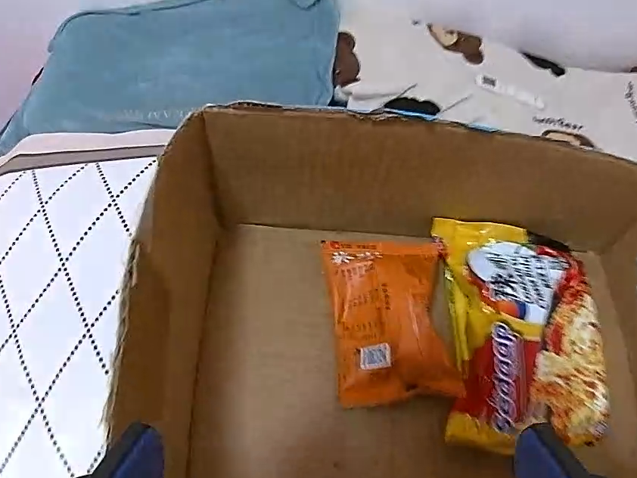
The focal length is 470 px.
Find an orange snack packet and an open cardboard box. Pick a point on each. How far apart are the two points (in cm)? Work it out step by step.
Orange snack packet: at (383, 322), depth ~ 28.5 cm
Open cardboard box: at (175, 356), depth ~ 24.0 cm
Difference in the image plane ~ 11.7 cm
Depth difference = 28.5 - 24.0 = 4.5 cm
Distance = sqrt(difference in the image plane**2 + depth difference**2) = sqrt(11.7**2 + 4.5**2) = 12.5 cm
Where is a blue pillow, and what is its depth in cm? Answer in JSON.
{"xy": [190, 53], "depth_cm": 89.8}
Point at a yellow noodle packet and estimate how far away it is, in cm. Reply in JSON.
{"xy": [531, 341], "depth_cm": 27.8}
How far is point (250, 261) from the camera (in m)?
0.317
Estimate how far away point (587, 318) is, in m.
0.289
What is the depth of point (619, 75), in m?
0.910
